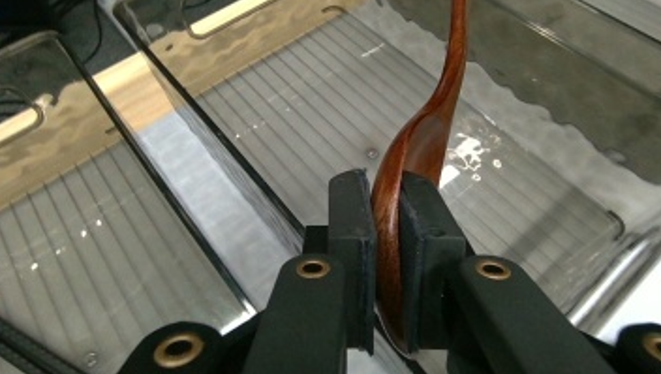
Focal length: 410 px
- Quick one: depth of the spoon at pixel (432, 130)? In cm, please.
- About 13.4 cm
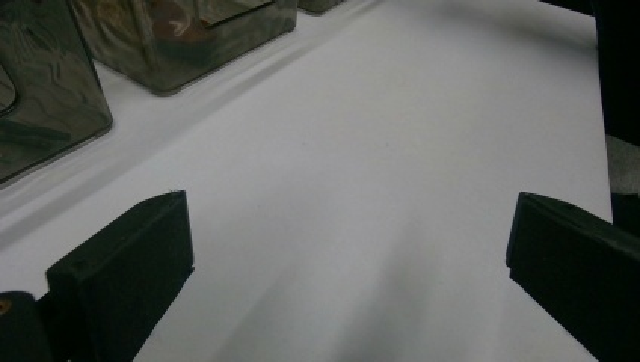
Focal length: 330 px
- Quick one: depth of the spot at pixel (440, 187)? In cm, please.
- About 18.5 cm
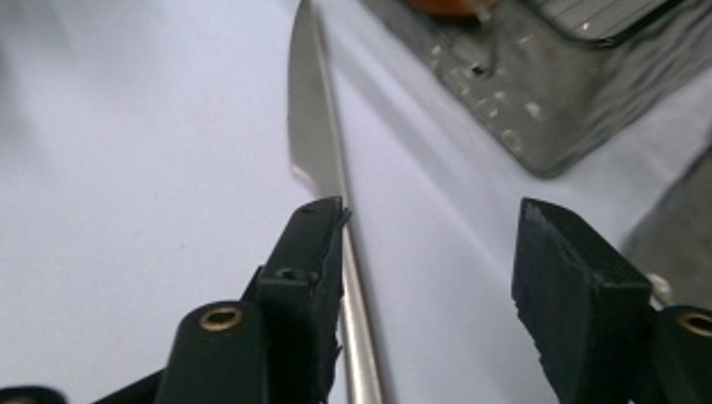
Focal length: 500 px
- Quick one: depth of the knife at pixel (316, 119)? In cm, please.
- About 21.2 cm
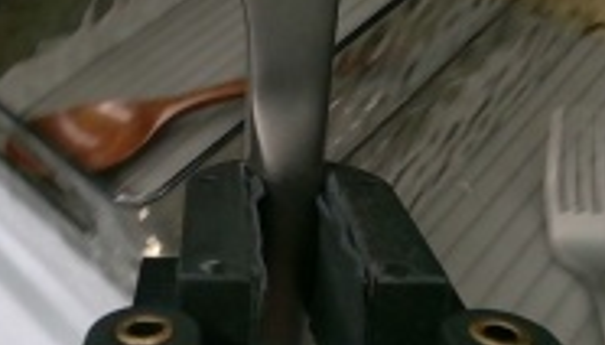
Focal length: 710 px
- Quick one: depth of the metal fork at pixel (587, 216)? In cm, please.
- About 28.2 cm
